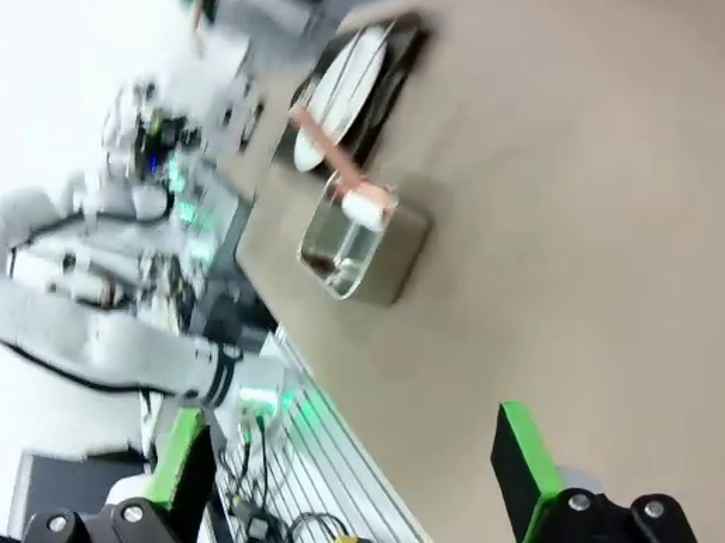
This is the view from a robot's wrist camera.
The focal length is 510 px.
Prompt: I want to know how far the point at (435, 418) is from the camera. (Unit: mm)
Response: 420mm

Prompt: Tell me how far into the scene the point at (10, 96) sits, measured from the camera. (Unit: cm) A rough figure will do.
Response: 333cm

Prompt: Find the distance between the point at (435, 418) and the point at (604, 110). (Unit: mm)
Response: 293mm

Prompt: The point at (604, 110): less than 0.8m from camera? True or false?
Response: true

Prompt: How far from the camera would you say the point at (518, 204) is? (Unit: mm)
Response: 423mm

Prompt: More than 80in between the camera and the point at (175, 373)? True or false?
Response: false

